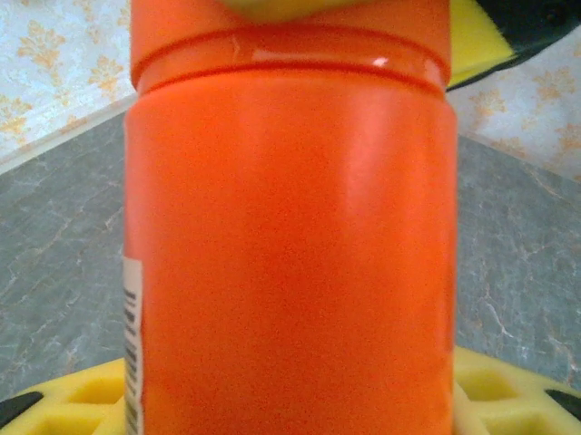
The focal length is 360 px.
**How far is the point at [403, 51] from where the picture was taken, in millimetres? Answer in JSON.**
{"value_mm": 47}

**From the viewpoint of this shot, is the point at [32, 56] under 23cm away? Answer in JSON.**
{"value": false}

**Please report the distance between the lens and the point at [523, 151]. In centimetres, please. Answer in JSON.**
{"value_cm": 62.1}

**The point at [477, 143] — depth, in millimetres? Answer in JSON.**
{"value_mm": 584}

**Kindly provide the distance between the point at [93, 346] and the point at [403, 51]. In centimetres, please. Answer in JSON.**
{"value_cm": 33.5}

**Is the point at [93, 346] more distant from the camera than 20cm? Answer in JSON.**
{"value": true}

